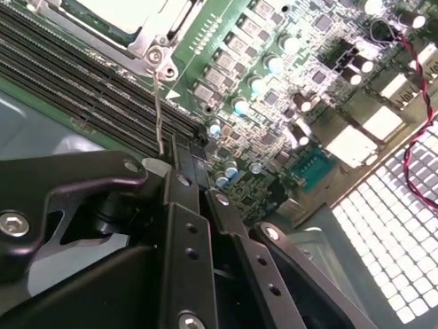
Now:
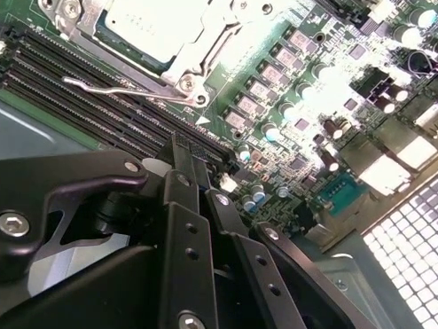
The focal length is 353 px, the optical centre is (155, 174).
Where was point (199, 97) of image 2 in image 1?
[168, 71]
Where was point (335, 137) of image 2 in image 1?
[304, 109]
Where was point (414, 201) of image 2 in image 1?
[380, 172]
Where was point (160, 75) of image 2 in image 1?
[127, 47]
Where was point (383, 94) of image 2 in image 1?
[349, 65]
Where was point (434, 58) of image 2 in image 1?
[399, 28]
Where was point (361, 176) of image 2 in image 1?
[331, 150]
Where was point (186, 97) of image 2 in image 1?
[155, 71]
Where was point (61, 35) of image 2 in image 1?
[28, 7]
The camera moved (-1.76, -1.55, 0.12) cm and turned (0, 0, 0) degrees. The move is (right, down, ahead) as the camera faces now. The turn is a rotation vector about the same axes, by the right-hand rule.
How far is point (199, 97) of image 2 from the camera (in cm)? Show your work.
Same point in image 1: (168, 71)
Lens distortion: small
With the camera's turn undone = (168, 71) rotated by (0, 0, 0) degrees = (168, 71)
Parallax in x = 168 - 199 = -31 px
Pixels from centre = 168 - 155 = 13 px
Depth = (focal length · move right - pixels from centre · move ahead) / parallax = (353 · (-1.76) - 13 · 0.12) / (-31) = (-621.28 - 1.56) / (-31) = -622.84 / (-31) = 20.1 cm
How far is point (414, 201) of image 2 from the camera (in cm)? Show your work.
Same point in image 1: (380, 172)
Lens distortion: small
With the camera's turn undone = (380, 172) rotated by (0, 0, 0) degrees = (380, 172)
Parallax in x = 380 - 414 = -34 px
Pixels from centre = 380 - 155 = 225 px
Depth = (focal length · move right - pixels from centre · move ahead) / parallax = (353 · (-1.76) - 225 · 0.12) / (-34) = (-621.28 - 27) / (-34) = -648.28 / (-34) = 19.1 cm
